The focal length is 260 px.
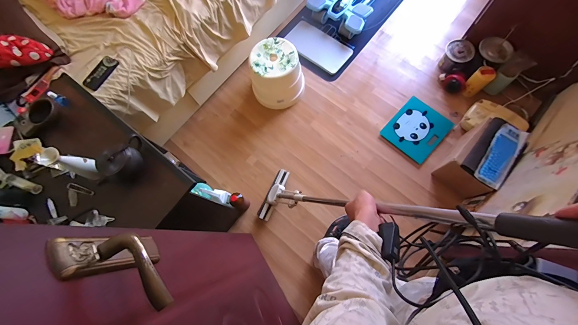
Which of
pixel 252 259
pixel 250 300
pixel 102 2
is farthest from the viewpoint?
pixel 102 2

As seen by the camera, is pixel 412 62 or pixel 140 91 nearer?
pixel 140 91

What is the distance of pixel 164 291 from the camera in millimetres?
336

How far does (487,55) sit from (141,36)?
1.529 meters

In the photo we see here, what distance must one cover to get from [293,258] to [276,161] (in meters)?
0.462

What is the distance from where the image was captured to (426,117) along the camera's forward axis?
1.317m

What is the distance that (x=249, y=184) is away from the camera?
4.272 feet

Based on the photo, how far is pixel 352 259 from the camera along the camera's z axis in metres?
0.436

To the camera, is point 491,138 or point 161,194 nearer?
point 161,194

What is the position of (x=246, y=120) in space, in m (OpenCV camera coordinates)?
(-0.223, -0.223, 1.398)

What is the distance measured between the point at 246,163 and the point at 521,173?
1126 millimetres

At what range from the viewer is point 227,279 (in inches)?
27.35

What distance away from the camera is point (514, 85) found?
1.290 metres

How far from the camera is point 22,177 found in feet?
2.263

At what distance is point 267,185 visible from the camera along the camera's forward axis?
130.3 cm

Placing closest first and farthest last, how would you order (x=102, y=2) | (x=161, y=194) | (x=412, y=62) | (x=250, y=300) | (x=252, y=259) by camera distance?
(x=161, y=194) < (x=250, y=300) < (x=252, y=259) < (x=102, y=2) < (x=412, y=62)

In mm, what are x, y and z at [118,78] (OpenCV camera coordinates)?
(-677, -334, 1044)

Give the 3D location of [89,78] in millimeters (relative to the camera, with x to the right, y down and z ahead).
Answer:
(-790, -335, 1046)

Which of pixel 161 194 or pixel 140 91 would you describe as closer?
pixel 161 194

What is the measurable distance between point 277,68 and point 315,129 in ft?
1.166

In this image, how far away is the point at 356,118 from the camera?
1.369 meters

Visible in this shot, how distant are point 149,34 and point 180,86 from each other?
23.1 centimetres

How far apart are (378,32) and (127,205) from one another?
1498 mm
